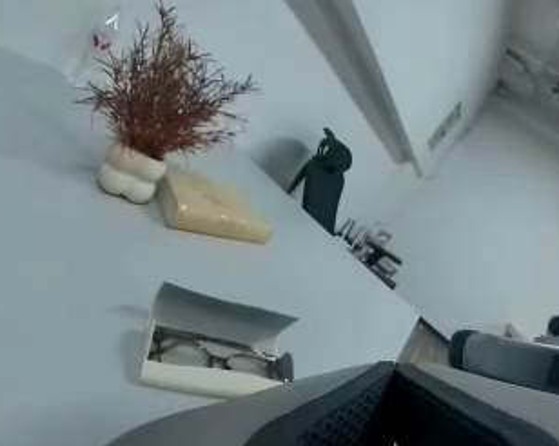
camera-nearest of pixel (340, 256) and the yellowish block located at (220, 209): the yellowish block located at (220, 209)
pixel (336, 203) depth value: 1.6 meters
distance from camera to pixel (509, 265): 2.3 meters
